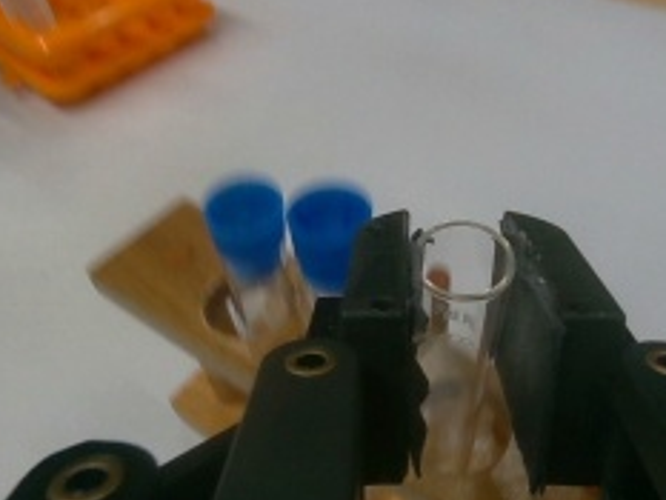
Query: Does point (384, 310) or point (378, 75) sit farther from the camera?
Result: Point (378, 75)
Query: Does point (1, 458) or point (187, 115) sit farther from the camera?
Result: Point (187, 115)
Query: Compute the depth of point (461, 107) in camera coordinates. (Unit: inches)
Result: 13.5 in
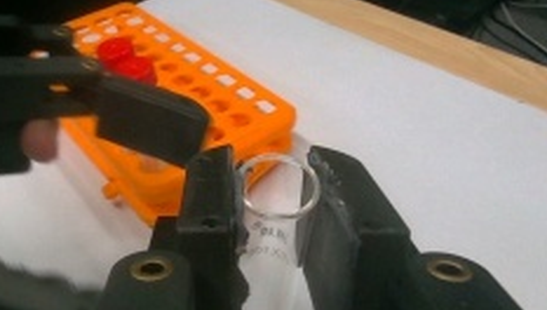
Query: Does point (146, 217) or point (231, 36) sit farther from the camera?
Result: Point (231, 36)
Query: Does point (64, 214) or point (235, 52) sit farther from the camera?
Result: Point (235, 52)
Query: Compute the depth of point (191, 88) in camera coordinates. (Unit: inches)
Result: 14.7 in
